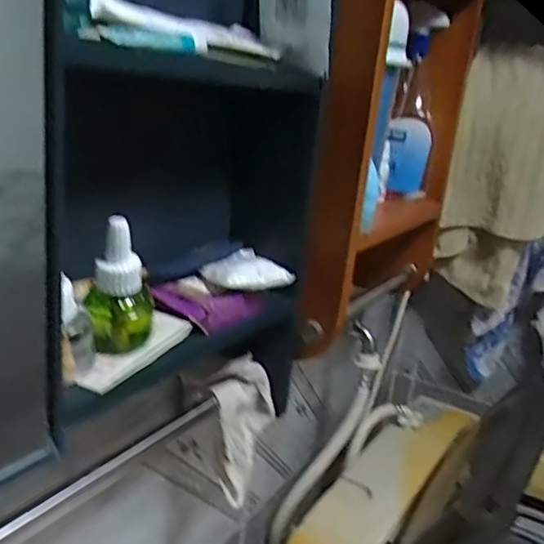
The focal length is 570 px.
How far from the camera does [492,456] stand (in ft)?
3.837

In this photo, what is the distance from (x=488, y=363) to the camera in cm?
114.0

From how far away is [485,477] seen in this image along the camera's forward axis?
46.93 inches

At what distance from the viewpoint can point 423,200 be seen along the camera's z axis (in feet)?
2.294

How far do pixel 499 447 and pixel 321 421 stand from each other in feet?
1.494

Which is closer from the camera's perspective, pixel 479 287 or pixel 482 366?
pixel 479 287

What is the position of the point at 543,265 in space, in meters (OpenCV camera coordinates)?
(0.480, -0.011, 1.005)

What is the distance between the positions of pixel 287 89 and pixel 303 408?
521 mm

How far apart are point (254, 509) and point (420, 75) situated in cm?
62.4

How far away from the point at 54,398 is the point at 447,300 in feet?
3.042

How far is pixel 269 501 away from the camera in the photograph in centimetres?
83.1

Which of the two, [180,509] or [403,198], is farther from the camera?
[403,198]

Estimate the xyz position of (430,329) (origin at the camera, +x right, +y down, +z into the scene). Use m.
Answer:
(0.326, 0.118, 1.167)

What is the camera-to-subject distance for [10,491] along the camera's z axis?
0.415 m

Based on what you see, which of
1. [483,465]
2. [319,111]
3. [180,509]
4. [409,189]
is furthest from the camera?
[483,465]

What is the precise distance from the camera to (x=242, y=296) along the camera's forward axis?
1.513 feet

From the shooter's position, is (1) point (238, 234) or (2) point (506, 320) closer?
(1) point (238, 234)

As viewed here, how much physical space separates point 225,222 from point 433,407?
69.6cm

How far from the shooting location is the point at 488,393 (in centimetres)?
117.0

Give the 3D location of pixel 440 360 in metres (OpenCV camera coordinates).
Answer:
(0.354, 0.186, 1.193)

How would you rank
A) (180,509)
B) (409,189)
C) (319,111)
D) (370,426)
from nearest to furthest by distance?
(319,111) < (180,509) < (409,189) < (370,426)

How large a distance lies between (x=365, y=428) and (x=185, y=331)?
1.984ft

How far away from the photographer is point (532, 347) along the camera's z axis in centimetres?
106.9
